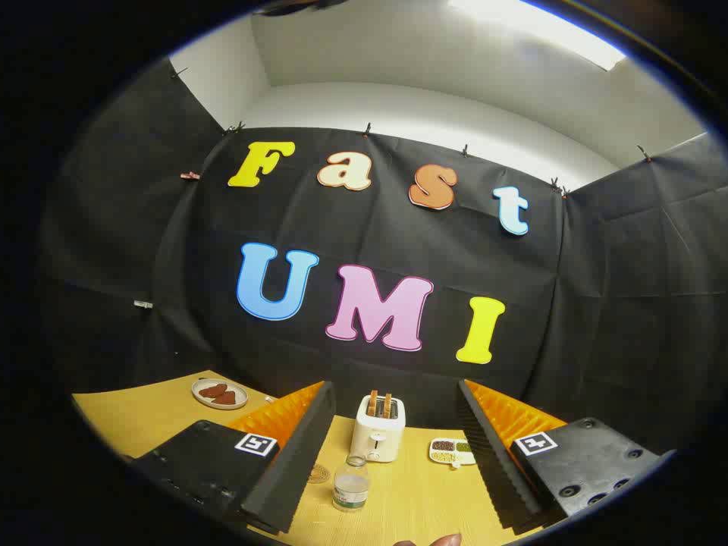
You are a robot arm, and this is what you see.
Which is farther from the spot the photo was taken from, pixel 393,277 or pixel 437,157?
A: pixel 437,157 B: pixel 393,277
A: pixel 437,157
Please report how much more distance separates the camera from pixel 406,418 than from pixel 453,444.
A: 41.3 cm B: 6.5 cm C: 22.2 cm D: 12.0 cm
C: 22.2 cm
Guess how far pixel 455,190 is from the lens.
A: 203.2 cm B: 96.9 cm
B: 96.9 cm
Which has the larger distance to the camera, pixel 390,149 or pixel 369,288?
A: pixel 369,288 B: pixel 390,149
B: pixel 390,149
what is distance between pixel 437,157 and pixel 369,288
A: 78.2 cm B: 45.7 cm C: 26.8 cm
A: 78.2 cm
